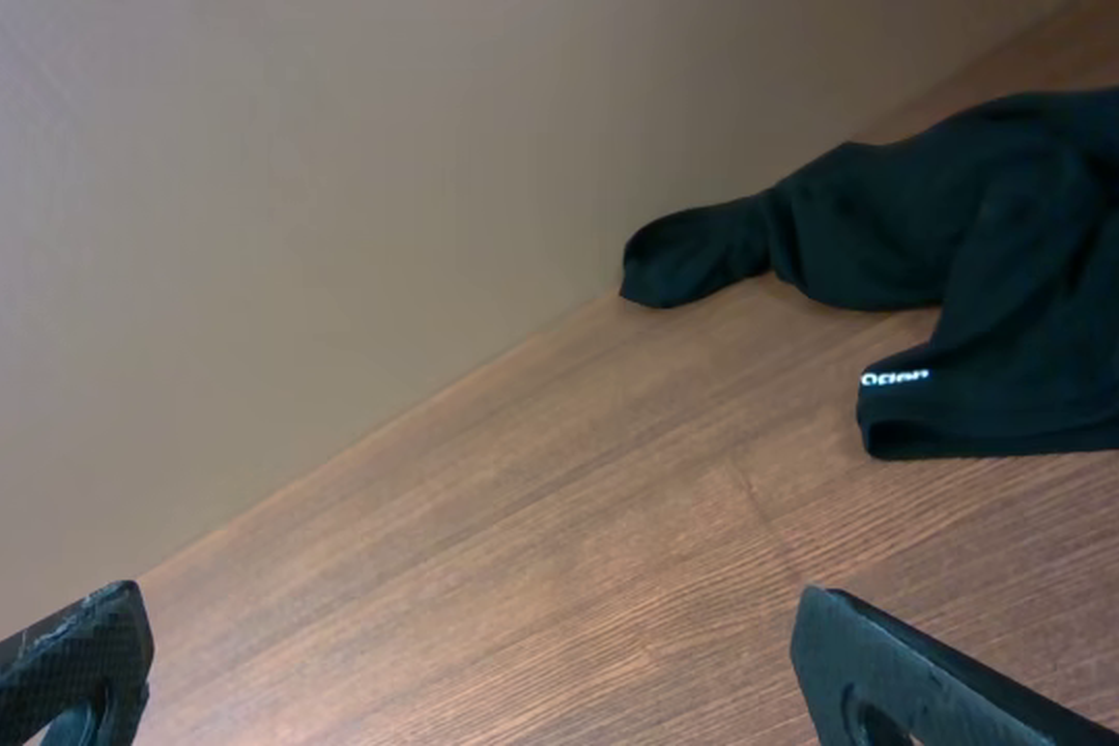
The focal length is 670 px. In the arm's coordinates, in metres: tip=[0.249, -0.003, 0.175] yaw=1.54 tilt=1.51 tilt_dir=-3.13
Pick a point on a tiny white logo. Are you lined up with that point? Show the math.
Tiny white logo: at (894, 378)
Spot straight below the gripper: below the image
Error right in the image ≈ 0.120 m
Error up in the image ≈ 0.210 m
Image right, in the arm's axes = (cos(yaw), sin(yaw)) = (cos(1.54), sin(1.54)) = (0.031, 1.000)
Image up, in the arm's axes = (-sin(yaw), cos(yaw)) = (-1.000, 0.031)
Move = error right * image right + error up * image up = 0.120 * (0.031, 1.000) + 0.210 * (-1.000, 0.031) = (-0.206, 0.127) m
Goal = tip + move = (0.249, -0.003) + (-0.206, 0.127) = (0.043, 0.124) m
Distance to move = sqrt((-0.206)^2 + 0.127^2) = 0.242 m
Lined up (within 0.02 m)? 0.242 >= 0.02, so no
